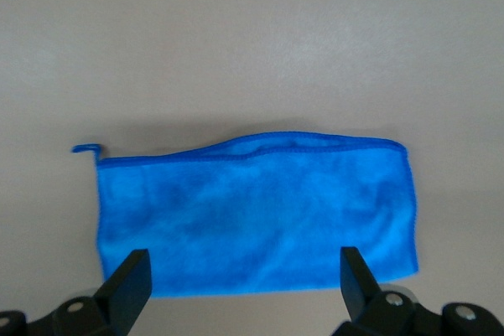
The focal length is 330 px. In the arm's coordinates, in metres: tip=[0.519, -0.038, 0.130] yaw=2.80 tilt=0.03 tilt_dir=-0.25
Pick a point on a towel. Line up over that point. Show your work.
Towel: pixel (252, 214)
Spot straight below the gripper: (257, 183)
Offset right in the picture ≈ -0.004 m
Offset up in the picture ≈ -0.029 m
Picture right, in the arm's axes = (cos(yaw), sin(yaw)) = (cos(2.80), sin(2.80)) = (-0.942, 0.335)
Picture up, in the arm's axes = (-sin(yaw), cos(yaw)) = (-0.335, -0.942)
Move = offset right · picture right + offset up · picture up = -0.004 · (-0.942, 0.335) + (-0.029) · (-0.335, -0.942) = (0.013, 0.026) m
Target = tip + move = (0.519, -0.038) + (0.013, 0.026) = (0.532, -0.012) m
Distance to move = √(0.013² + 0.026²) = 0.029 m
Already lined up (within 0.02 m)? 0.029 ≥ 0.02, so no
